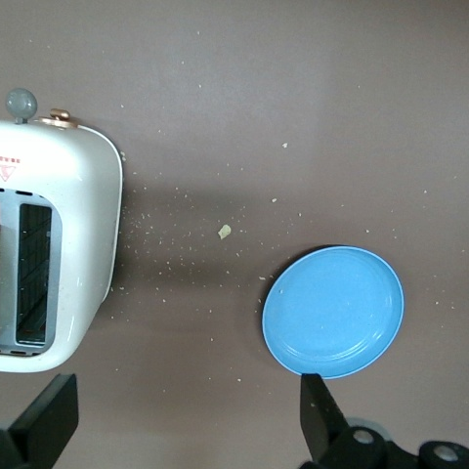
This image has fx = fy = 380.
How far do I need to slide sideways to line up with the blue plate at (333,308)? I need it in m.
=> right 0.177 m
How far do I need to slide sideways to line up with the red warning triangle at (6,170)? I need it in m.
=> left 0.152 m
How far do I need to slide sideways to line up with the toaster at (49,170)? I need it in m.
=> left 0.120 m
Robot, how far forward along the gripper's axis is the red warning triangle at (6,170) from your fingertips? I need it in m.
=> 0.138 m
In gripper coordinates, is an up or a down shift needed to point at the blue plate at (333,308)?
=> down
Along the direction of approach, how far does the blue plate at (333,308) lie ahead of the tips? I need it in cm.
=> 36.1 cm
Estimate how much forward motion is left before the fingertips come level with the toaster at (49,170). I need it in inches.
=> 5.6 in
